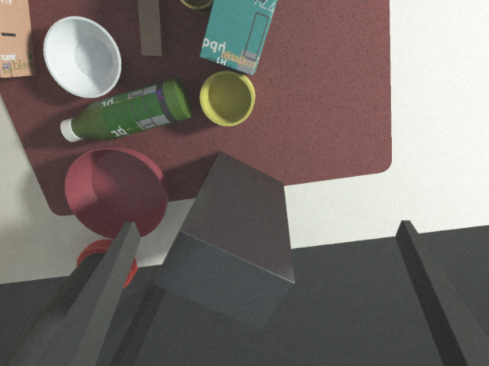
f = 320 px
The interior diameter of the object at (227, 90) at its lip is 6.1 cm.
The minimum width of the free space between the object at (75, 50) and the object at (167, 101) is 0.4 cm.
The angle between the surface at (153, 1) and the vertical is 90 degrees.
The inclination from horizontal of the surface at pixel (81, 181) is 66 degrees.
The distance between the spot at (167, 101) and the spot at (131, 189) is 16.9 cm.
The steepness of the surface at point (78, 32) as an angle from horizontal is 49 degrees.
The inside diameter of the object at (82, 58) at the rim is 8.9 cm.
